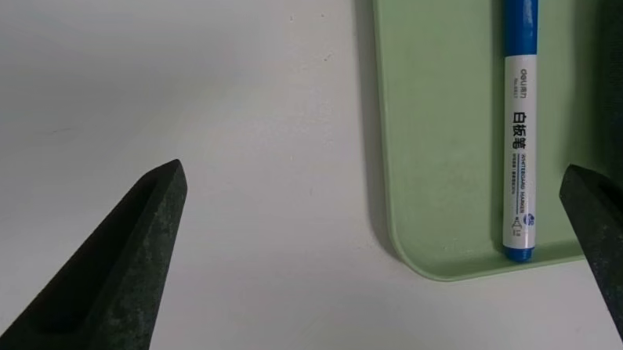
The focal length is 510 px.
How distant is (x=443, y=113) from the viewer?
0.846 ft

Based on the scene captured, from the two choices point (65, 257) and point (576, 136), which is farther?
point (576, 136)

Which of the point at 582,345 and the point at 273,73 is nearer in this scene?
the point at 273,73

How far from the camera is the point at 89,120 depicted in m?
0.231

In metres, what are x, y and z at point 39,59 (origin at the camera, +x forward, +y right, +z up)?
(0.225, -0.117, 0.050)

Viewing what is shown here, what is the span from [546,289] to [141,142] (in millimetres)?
234

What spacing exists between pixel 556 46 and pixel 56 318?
269 mm

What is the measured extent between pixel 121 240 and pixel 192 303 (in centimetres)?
16.3

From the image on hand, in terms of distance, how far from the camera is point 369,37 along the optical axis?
0.250 meters

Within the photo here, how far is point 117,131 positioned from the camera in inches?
9.21

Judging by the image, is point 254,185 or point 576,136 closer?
point 254,185

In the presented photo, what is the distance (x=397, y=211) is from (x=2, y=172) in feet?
0.605

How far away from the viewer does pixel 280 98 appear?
9.65 inches

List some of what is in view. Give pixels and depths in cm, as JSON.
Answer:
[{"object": "marker", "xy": [519, 117], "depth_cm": 25.1}]

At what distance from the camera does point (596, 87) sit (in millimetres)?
272

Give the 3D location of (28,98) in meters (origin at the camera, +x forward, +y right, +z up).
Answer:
(0.226, -0.123, 0.033)

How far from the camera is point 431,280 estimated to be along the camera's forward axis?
10.61 inches

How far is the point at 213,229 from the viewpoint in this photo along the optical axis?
24.6 cm
